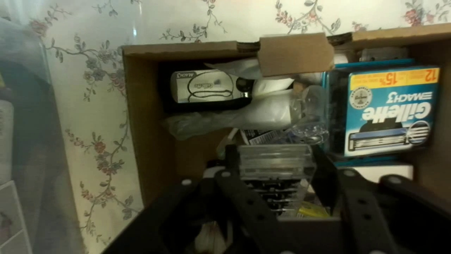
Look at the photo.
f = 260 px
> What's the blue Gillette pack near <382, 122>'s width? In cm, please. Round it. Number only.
10
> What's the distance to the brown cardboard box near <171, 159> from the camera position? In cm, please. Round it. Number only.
31
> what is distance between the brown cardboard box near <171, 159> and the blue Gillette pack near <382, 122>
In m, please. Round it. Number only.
0.23
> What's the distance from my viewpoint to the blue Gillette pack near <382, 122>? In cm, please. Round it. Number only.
24
